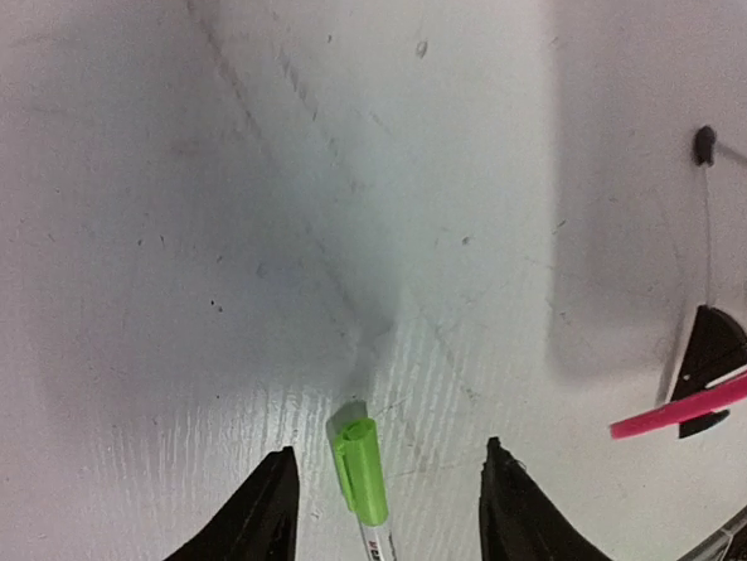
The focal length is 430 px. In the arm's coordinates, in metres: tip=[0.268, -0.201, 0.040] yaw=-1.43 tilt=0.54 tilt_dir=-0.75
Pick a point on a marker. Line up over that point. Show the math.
Marker: pixel (357, 453)
Spot straight below the gripper: (333, 391)
Error right in the image ≈ 0.003 m
Error up in the image ≈ -0.019 m
Image right, in the arm's axes = (cos(yaw), sin(yaw)) = (cos(-1.43), sin(-1.43)) = (0.140, -0.990)
Image up, in the arm's axes = (-sin(yaw), cos(yaw)) = (0.990, 0.140)
Move = error right * image right + error up * image up = 0.003 * (0.140, -0.990) + (-0.019) * (0.990, 0.140) = (-0.018, -0.006) m
Target = tip + move = (0.268, -0.201) + (-0.018, -0.006) = (0.250, -0.207) m
Distance to move = sqrt((-0.018)^2 + (-0.006)^2) = 0.019 m
Lined up before the move (within 0.02 m)? 0.019 < 0.02, so yes
